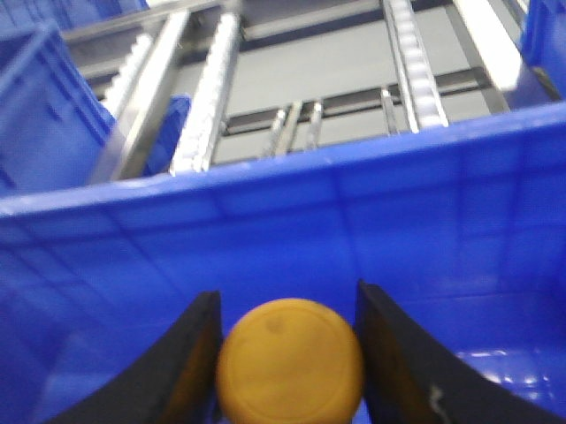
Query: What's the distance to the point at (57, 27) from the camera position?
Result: 51.8 centimeters.
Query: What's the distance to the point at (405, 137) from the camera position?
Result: 21.9 centimeters.
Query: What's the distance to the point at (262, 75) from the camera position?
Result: 71.4 centimeters.
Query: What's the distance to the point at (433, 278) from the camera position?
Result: 29.9 centimeters.
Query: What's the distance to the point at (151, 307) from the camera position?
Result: 34.7 centimeters.
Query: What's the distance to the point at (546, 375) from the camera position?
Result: 26.8 centimeters.
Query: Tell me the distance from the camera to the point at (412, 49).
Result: 54.2 centimeters.
